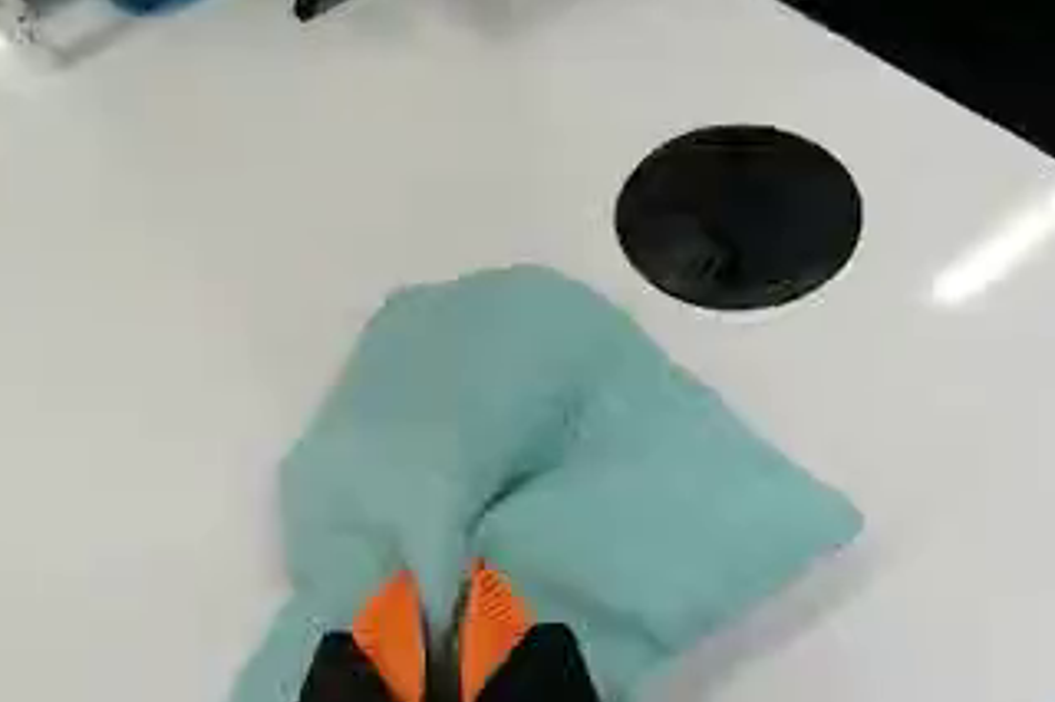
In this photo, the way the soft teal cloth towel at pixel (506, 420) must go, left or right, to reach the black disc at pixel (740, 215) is right.
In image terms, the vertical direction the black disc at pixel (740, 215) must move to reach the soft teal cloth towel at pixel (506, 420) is down.
